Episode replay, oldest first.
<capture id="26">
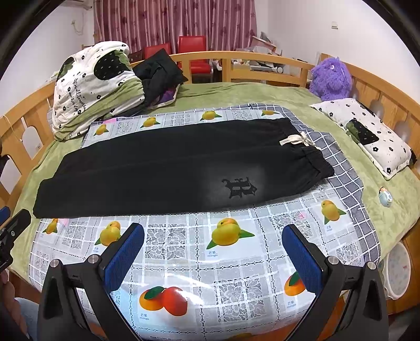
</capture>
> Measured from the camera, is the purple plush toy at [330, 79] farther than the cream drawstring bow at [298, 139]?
Yes
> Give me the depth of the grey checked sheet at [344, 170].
38.4 cm
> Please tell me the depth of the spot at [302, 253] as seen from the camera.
7.7 cm
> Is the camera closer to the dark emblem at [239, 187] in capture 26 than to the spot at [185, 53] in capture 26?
Yes
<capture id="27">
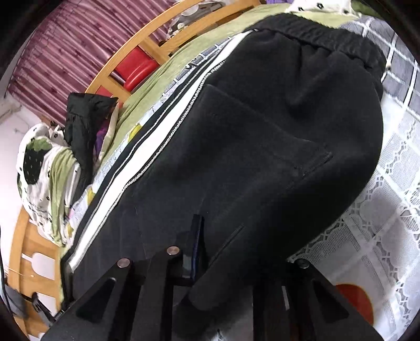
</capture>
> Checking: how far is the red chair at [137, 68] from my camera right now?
128.3 cm
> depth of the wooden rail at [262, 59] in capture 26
88.5 cm
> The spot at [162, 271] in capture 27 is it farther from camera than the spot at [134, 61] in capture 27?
No
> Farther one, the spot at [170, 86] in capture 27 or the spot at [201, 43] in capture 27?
The spot at [201, 43] in capture 27
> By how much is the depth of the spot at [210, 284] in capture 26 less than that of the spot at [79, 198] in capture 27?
19.6 cm
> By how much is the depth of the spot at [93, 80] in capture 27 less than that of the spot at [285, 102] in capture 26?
28.7 cm
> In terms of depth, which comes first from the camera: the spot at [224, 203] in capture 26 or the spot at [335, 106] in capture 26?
The spot at [224, 203] in capture 26
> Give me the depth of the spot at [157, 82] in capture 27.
50.8 cm
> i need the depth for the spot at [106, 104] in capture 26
58.3 cm
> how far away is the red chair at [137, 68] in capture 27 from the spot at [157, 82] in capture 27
126.7 cm
